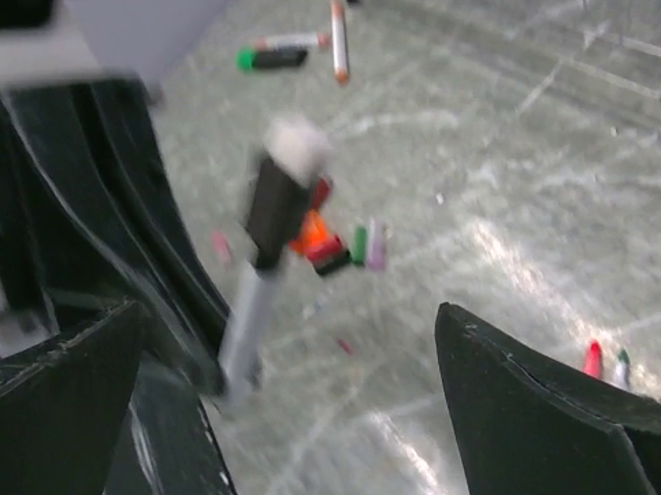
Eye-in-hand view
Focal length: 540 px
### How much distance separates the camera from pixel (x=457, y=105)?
Pixel (x=457, y=105) sits about 43.9 cm away.

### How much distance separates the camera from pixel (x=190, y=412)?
Pixel (x=190, y=412) sits about 44.3 cm away.

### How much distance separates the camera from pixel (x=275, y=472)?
Pixel (x=275, y=472) sits about 37.7 cm away.

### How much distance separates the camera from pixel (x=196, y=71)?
Pixel (x=196, y=71) sits about 71.9 cm away.

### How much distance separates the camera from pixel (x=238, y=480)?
Pixel (x=238, y=480) sits about 39.1 cm away.

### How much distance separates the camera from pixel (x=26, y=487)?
Pixel (x=26, y=487) sits about 8.7 cm away.

